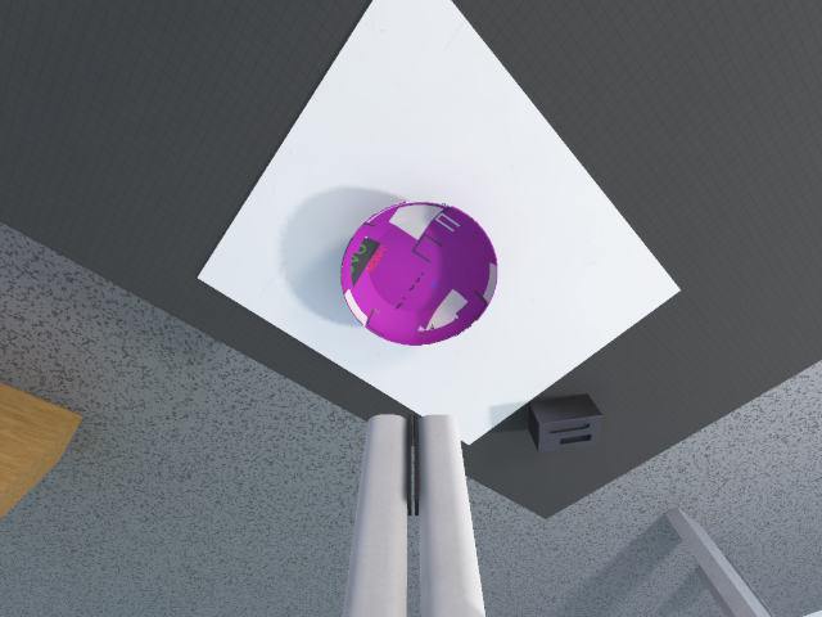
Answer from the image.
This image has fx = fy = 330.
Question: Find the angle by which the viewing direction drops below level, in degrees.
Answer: 61 deg

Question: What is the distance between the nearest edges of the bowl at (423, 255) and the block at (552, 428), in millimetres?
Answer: 164 millimetres

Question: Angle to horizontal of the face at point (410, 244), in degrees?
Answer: 0 deg

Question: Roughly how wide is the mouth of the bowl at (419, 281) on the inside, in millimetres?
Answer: 134 millimetres

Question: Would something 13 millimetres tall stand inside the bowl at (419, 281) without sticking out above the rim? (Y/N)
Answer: Y

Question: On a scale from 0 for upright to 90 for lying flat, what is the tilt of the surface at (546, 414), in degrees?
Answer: 0 deg

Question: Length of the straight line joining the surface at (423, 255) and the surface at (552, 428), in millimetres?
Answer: 262 millimetres

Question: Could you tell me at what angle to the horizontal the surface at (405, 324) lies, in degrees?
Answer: 43 deg

